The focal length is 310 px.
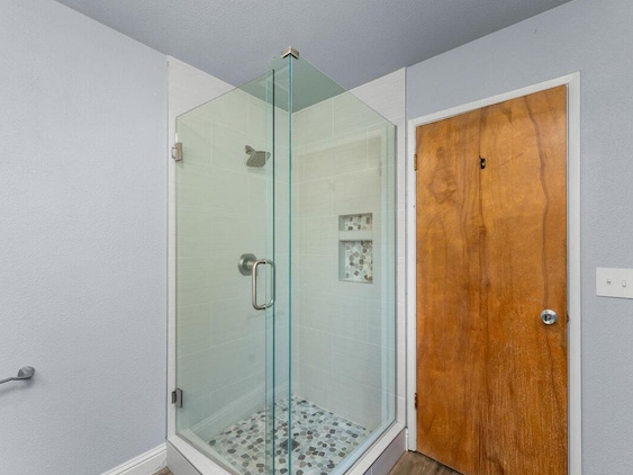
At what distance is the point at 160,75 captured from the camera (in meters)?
1.67

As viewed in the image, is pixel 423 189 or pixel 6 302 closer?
pixel 6 302

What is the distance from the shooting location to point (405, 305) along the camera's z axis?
1.82 metres

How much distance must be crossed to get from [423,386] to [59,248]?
1.94 m

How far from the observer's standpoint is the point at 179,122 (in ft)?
5.62

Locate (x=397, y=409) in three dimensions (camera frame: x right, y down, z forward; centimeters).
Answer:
(49, 104, 185)

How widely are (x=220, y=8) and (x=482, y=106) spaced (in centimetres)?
133

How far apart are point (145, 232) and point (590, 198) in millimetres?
2070

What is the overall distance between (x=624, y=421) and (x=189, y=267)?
2.06 m

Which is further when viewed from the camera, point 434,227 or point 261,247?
point 434,227

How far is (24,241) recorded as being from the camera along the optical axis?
124cm

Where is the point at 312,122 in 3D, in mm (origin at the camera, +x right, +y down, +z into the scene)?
(-20, -558, 1478)

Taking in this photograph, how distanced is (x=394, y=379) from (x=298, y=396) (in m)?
0.60

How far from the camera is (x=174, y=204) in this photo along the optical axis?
5.61 ft

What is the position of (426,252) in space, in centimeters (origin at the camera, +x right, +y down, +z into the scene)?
(63, 9, 173)

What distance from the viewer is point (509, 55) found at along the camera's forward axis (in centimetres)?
148

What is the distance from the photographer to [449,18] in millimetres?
1422

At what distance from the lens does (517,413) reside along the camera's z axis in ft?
4.68

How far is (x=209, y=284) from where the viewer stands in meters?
1.63

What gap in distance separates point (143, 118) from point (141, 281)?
84 centimetres

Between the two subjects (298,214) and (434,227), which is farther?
(434,227)
